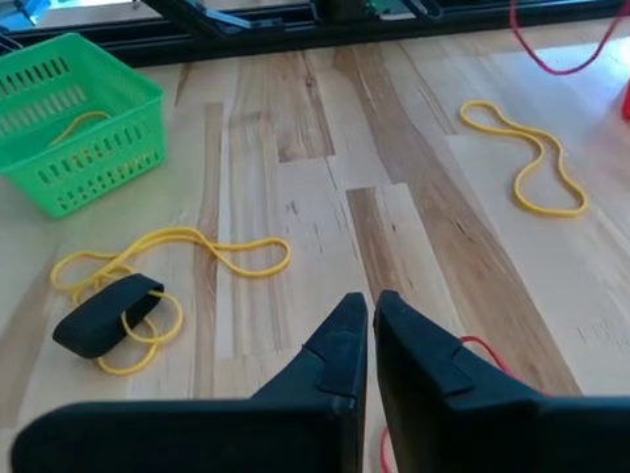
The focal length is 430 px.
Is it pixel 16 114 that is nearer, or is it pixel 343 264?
pixel 343 264

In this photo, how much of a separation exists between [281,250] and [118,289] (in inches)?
3.68

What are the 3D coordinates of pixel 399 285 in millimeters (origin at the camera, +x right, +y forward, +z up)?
(49, 244, -28)

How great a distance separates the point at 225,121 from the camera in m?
0.366

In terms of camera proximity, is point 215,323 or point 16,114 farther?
point 16,114

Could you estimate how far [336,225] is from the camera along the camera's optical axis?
0.278m

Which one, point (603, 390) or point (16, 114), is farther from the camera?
point (16, 114)

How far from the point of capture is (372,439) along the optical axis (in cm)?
19.0

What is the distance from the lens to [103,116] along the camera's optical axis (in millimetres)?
378

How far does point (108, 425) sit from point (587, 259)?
278 mm

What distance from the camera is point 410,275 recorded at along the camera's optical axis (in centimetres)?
24.8

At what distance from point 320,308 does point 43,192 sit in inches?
7.48

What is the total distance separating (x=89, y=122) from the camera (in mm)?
377

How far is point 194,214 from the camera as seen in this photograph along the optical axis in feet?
0.961

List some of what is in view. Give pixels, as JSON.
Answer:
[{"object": "black band", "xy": [109, 315]}]

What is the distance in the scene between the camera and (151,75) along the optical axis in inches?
16.79

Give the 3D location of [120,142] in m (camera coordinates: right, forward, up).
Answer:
(-0.130, 0.289, 0.063)

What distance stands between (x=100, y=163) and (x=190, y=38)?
0.208m
